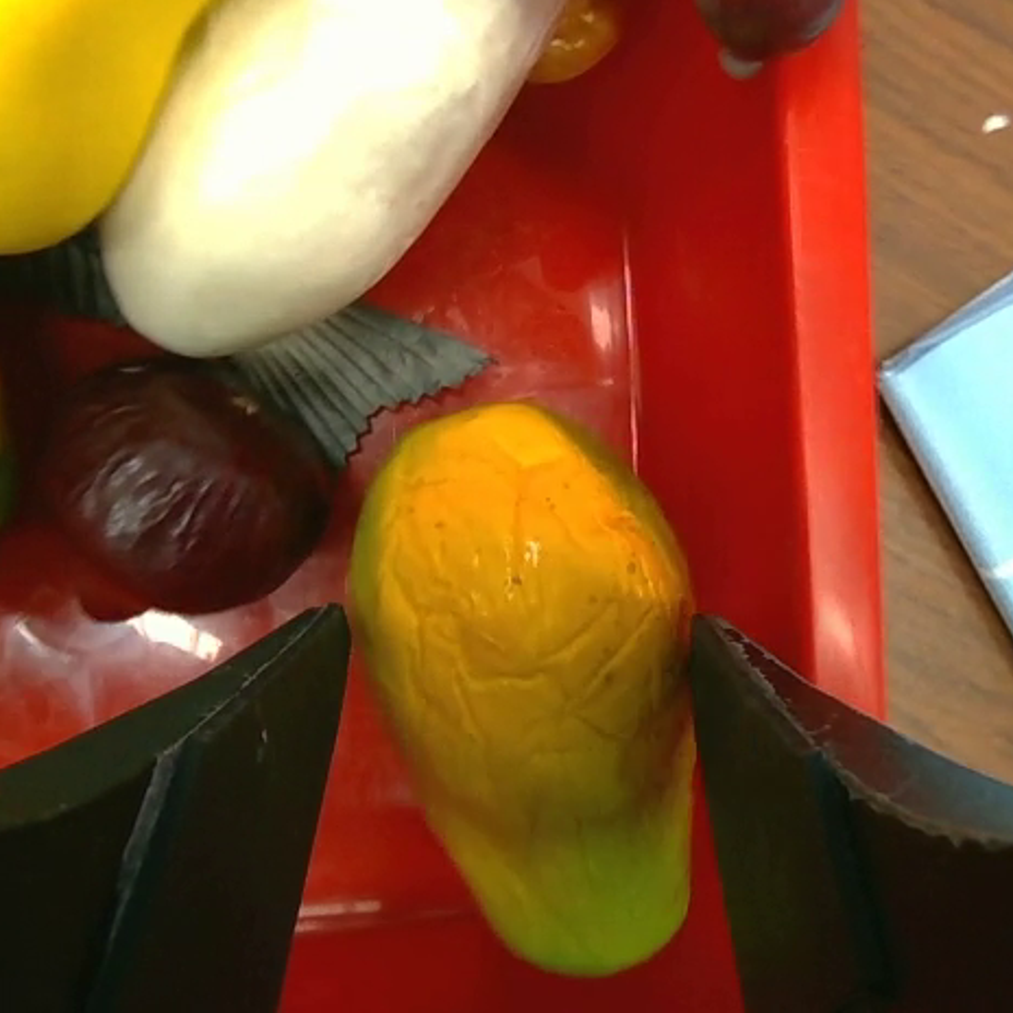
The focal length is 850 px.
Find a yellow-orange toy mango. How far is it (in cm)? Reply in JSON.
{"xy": [518, 664], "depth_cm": 13.7}
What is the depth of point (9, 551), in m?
0.178
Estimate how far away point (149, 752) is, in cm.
8.5
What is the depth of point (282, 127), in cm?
12.4
